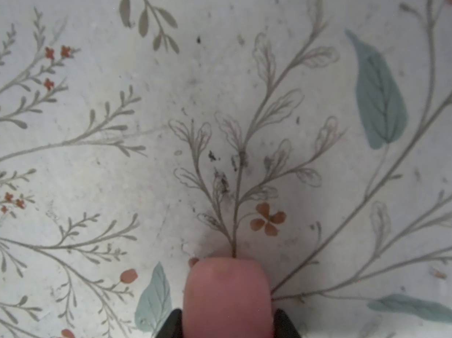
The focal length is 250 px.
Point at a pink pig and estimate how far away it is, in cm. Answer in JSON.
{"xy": [227, 310], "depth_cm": 7.8}
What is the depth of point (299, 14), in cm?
7.6
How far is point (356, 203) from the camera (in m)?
0.084
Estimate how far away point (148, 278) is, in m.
0.102
